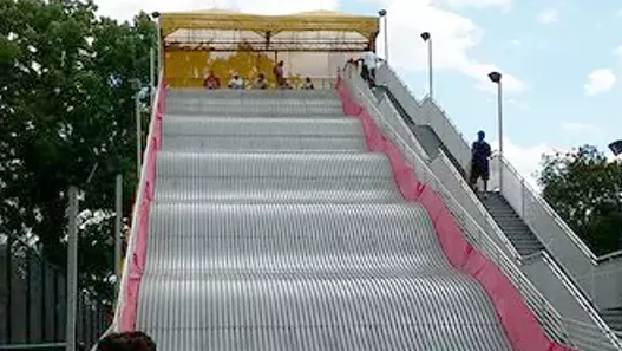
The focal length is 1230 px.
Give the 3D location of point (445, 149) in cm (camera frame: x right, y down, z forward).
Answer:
(393, -75, 3599)

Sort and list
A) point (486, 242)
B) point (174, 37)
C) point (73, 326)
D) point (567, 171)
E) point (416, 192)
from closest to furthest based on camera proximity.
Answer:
point (73, 326), point (486, 242), point (416, 192), point (174, 37), point (567, 171)

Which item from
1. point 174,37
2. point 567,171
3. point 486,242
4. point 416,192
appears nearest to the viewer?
point 486,242

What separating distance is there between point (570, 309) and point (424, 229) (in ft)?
21.1

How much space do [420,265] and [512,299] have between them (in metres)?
3.63

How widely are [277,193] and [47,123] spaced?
67.1ft

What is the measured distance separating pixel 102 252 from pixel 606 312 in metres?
29.2

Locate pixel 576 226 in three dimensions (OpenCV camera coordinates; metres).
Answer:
(16.11, 3.08, 74.41)

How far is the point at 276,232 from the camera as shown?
24079mm

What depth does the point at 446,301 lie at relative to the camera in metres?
20.0

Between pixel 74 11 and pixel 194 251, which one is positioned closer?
pixel 194 251

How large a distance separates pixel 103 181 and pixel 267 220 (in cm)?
2344

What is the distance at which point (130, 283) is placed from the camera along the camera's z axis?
19.6m

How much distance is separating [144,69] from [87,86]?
2409 mm

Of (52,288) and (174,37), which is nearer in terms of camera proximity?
(52,288)

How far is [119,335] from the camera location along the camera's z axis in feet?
10.0

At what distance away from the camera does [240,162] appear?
30.1m

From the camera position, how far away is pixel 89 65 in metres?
47.9

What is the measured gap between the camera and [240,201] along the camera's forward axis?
26.6m

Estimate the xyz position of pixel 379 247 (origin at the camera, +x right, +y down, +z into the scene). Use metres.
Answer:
(1.30, 1.37, 23.39)

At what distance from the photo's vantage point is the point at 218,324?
1892 centimetres

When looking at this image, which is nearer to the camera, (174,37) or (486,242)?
(486,242)

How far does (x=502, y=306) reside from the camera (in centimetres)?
1927
